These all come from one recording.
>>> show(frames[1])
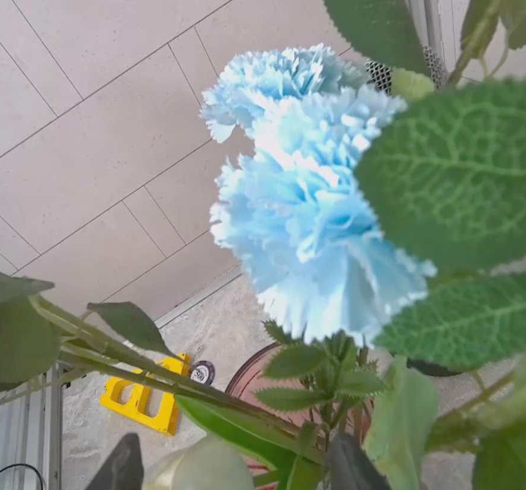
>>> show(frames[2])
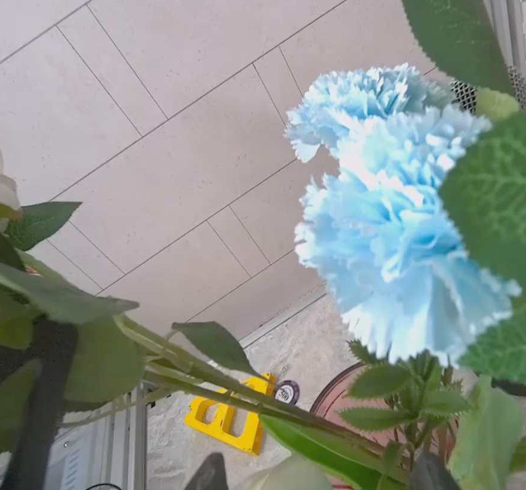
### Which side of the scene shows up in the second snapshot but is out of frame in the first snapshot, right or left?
Left.

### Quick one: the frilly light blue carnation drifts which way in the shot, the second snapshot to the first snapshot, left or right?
Left.

